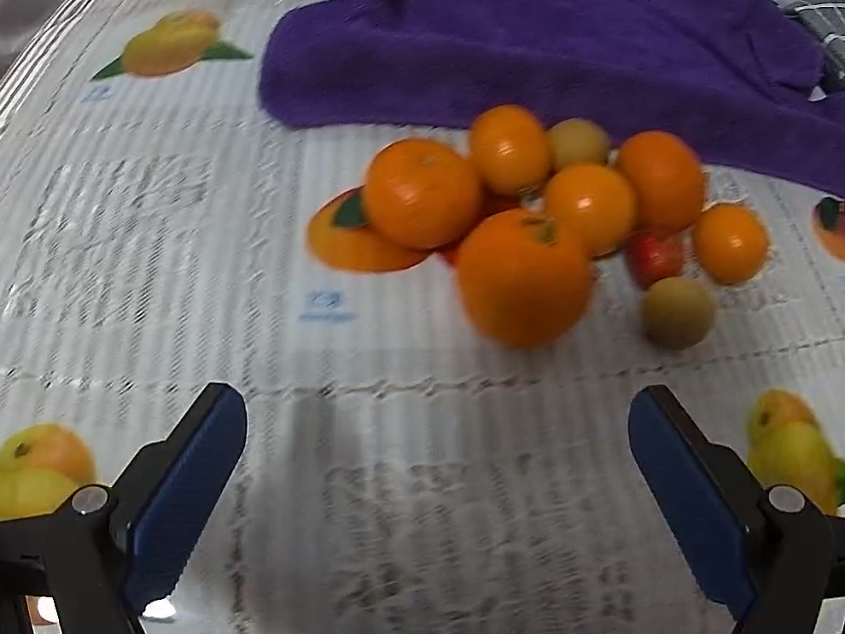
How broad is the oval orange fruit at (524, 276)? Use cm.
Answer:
Around 3.9 cm
